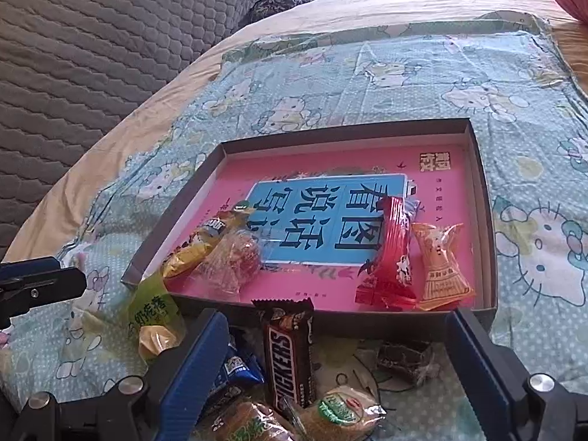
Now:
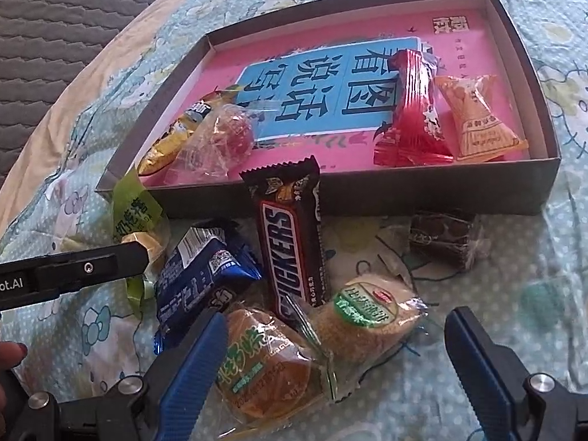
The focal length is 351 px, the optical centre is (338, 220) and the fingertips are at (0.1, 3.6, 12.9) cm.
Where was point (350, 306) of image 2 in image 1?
[328, 410]
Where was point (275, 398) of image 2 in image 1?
out of view
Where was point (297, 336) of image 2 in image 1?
[289, 425]
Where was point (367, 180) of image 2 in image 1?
[349, 316]
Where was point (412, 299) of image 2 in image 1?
[374, 406]
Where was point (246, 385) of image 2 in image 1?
out of view
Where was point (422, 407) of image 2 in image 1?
out of view
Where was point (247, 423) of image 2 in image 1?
out of view
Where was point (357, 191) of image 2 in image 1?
[341, 321]
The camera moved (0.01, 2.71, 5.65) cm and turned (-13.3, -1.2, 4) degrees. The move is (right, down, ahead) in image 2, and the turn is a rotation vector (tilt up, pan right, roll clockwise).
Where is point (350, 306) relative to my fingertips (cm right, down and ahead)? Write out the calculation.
Match in image 1: (328, 410)
Lens distortion: too large to triangulate
Depth ≈ 13.2 cm
Right of the camera = (x − centre x) × depth / focal length = (350 − 338) × 13.2 / 351 = 0.5 cm
Down from the camera = (y − centre y) × depth / focal length = (306 − 220) × 13.2 / 351 = 3.2 cm
Offset = (right, down, depth) − fingertips = (0.5, 3.2, 13.2) − (0.1, 3.6, 12.9) = (0.4, -0.4, 0.3) cm
Would the fingertips close on that exact spot? yes
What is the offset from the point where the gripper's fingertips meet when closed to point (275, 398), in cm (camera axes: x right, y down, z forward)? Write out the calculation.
Match in image 1: out of view, so can't triangulate
Depth ≈ 12.9 cm
Right of the camera ≈ -2.6 cm
Down from the camera ≈ 7.3 cm
Offset = (right, down, depth) − fingertips = (-2.6, 7.3, 12.9) − (0.1, 3.6, 12.9) = (-2.7, 3.7, 0.0) cm
Would the fingertips close on that exact spot? no
